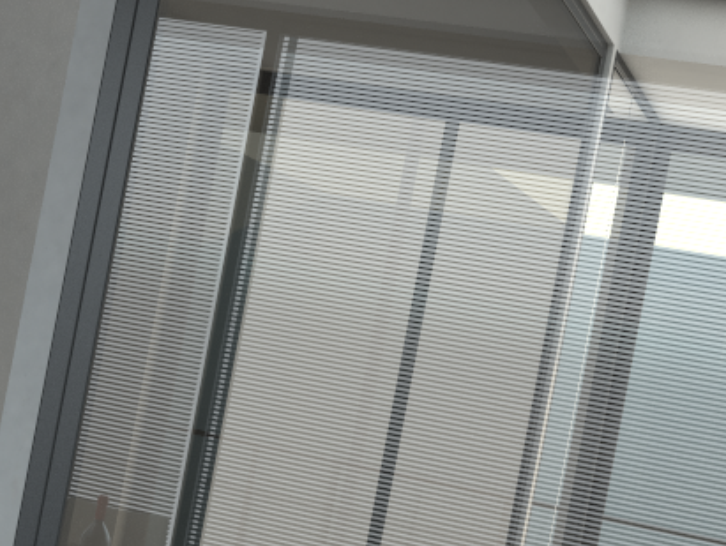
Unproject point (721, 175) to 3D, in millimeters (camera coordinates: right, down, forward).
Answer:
(408, -110, 1778)

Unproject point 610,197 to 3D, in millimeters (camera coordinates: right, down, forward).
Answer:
(287, -88, 1814)

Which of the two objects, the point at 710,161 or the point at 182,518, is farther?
the point at 182,518

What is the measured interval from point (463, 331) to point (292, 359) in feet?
0.71

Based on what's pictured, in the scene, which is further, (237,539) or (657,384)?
(237,539)

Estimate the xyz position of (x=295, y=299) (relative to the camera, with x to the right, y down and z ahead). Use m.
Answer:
(-0.08, 0.03, 1.92)

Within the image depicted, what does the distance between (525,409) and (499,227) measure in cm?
22

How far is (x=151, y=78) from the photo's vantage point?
2.01 meters

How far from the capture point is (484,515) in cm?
182

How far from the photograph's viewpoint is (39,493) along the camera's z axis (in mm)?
1992

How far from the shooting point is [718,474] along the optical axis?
174cm

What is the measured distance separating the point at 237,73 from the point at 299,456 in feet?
1.59

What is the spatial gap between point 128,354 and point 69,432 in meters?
0.12

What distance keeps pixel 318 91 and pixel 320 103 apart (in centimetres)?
2

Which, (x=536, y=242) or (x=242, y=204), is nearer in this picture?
(x=536, y=242)

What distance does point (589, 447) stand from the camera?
1790 mm

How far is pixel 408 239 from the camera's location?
1884 millimetres

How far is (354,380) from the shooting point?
1.89 metres

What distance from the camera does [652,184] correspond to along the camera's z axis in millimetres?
1802

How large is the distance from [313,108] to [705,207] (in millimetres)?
495

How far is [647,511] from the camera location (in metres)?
1.76
